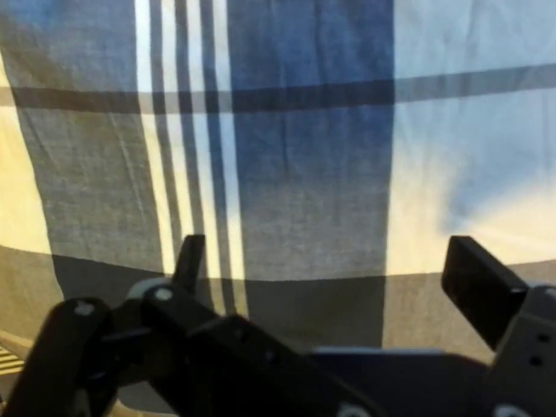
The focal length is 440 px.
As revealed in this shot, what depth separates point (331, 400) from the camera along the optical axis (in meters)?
0.073

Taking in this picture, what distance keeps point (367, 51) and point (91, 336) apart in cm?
12.3

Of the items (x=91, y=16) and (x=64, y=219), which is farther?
(x=64, y=219)

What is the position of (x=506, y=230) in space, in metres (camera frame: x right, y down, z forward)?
(0.089, 0.009, 0.182)

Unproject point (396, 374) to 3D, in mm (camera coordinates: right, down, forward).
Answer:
(24, 33, 92)

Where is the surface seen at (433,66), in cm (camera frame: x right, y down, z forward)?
(5.2, -4.8, 15.4)

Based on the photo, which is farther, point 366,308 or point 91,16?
point 366,308

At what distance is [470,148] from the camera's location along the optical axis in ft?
0.548

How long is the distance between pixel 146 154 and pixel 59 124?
42 mm

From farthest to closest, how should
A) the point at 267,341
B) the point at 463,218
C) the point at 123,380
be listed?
the point at 463,218 → the point at 123,380 → the point at 267,341

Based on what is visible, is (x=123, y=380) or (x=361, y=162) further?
(x=361, y=162)

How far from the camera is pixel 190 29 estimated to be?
0.159 m

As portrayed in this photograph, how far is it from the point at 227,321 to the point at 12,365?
71.2 centimetres

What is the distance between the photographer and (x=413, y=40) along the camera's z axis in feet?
0.495

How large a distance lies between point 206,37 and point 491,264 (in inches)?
4.77

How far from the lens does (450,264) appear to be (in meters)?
0.161

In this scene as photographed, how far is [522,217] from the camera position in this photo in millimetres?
180

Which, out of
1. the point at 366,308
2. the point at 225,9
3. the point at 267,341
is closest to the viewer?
the point at 267,341

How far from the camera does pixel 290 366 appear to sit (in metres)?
0.083

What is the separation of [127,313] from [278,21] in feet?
0.355

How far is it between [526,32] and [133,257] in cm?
17.4

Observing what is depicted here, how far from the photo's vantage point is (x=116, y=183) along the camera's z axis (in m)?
0.186

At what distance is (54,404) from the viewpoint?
7.6 cm
